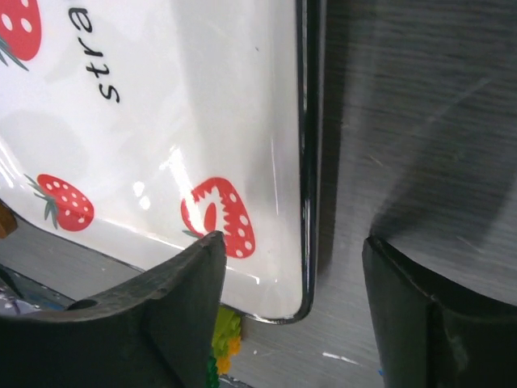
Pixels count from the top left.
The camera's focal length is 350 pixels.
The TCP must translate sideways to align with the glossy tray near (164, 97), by 5.2 cm to the left.
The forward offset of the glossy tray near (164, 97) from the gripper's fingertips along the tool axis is 4.0 cm.
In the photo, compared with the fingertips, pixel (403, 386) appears lower.
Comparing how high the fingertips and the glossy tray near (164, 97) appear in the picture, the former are lower.
